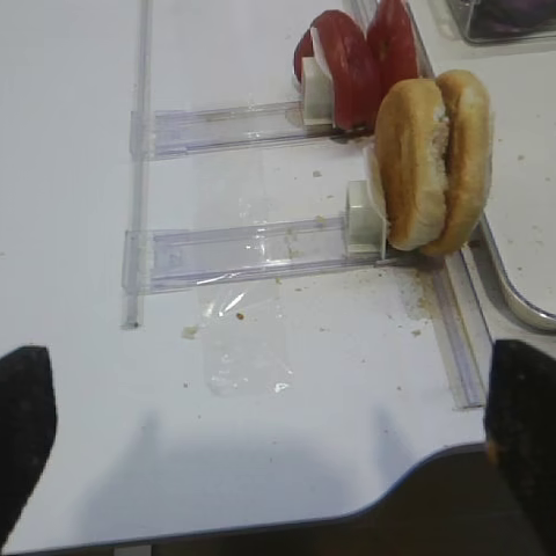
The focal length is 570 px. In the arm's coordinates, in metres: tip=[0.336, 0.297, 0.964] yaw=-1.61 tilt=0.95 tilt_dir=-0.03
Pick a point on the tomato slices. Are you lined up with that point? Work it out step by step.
Tomato slices: at (353, 65)
Spot straight below the gripper: (275, 509)
Error right in the image ≈ 0.050 m
Error up in the image ≈ 0.230 m
Image right, in the arm's axes = (cos(yaw), sin(yaw)) = (cos(-1.61), sin(-1.61)) = (-0.039, -0.999)
Image up, in the arm's axes = (-sin(yaw), cos(yaw)) = (0.999, -0.039)
Move = error right × image right + error up × image up = 0.050 × (-0.039, -0.999) + 0.230 × (0.999, -0.039) = (0.228, -0.059) m
Goal = tip + move = (0.336, 0.297) + (0.228, -0.059) = (0.564, 0.238) m
Length of the move = √(0.228² + (-0.059)²) = 0.236 m
Lined up (within 0.02 m)? 0.236 ≥ 0.02, so no
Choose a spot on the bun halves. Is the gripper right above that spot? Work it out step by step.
Bun halves: at (432, 161)
Spot straight below the gripper: (275, 509)
Error right in the image ≈ 0.073 m
Error up in the image ≈ 0.128 m
Image right, in the arm's axes = (cos(yaw), sin(yaw)) = (cos(-1.61), sin(-1.61)) = (-0.039, -0.999)
Image up, in the arm's axes = (-sin(yaw), cos(yaw)) = (0.999, -0.039)
Move = error right × image right + error up × image up = 0.073 × (-0.039, -0.999) + 0.128 × (0.999, -0.039) = (0.125, -0.078) m
Goal = tip + move = (0.336, 0.297) + (0.125, -0.078) = (0.461, 0.219) m
Length of the move = √(0.125² + (-0.078)²) = 0.147 m
Lined up (within 0.02 m)? 0.147 ≥ 0.02, so no
